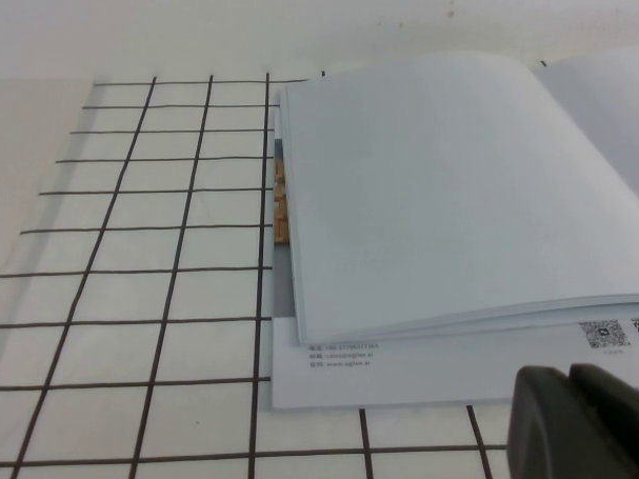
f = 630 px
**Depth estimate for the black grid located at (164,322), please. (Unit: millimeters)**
Approximately 349 millimeters.

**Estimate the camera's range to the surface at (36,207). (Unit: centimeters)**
Close to 43.5 centimeters.

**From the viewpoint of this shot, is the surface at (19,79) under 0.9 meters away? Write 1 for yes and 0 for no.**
1

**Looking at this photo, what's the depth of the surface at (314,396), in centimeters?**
Estimated at 30.7 centimeters.

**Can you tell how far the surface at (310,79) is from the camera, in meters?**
0.585 meters from the camera.

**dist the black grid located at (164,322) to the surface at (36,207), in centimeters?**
About 15.3 centimeters.

